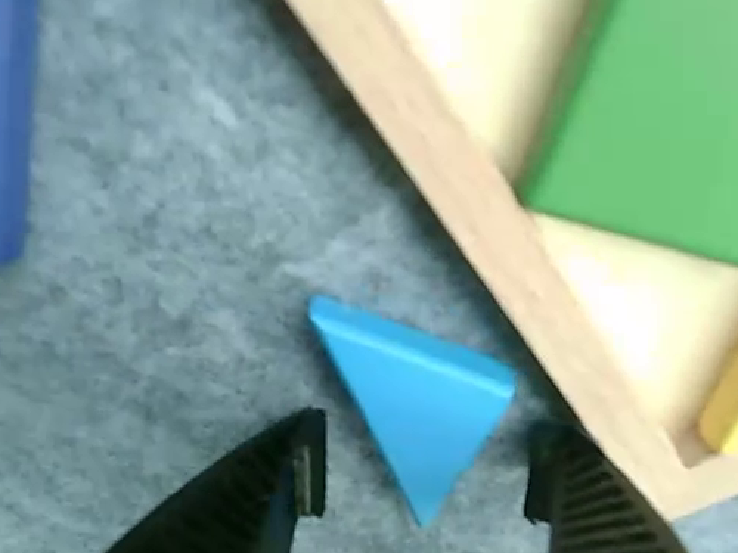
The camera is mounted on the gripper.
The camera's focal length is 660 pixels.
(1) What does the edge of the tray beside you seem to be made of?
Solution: Light-coloured wood
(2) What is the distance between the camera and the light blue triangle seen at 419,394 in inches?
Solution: About 4.0 in from the camera.
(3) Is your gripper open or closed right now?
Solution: Your gripper is open, with its two fingers apart.
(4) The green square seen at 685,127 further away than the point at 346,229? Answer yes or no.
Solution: no
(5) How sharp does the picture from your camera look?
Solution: The picture looks somewhat soft and blurry.
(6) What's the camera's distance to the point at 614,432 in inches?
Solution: Depth: 4.0 in.
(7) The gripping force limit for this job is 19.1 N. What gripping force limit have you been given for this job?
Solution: 19.1 N
